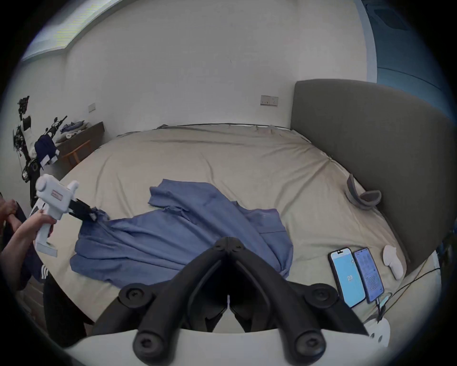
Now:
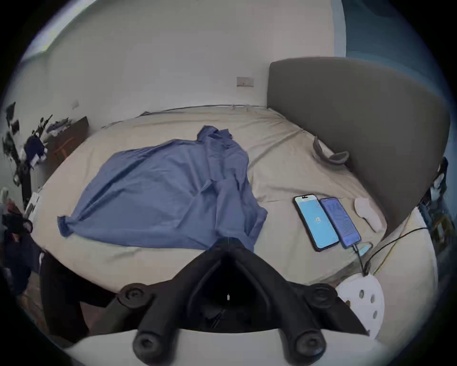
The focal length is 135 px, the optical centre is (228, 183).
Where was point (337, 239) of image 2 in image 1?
[364, 296]
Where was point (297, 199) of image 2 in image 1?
[333, 255]
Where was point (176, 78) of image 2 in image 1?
[198, 92]
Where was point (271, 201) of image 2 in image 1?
[308, 259]
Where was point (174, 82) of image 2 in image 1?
[195, 96]
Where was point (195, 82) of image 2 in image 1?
[217, 97]
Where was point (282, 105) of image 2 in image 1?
[308, 129]
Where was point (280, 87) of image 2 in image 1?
[305, 109]
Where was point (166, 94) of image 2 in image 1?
[186, 108]
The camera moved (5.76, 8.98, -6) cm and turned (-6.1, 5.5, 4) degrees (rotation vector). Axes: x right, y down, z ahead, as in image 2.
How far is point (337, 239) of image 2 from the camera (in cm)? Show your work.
In image 1: (364, 296)
Lens distortion: too large to triangulate
Estimated depth ≈ 23.7 cm
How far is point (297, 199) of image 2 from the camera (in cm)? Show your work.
In image 1: (333, 255)
Lens distortion: too large to triangulate
Estimated depth ≈ 33.9 cm
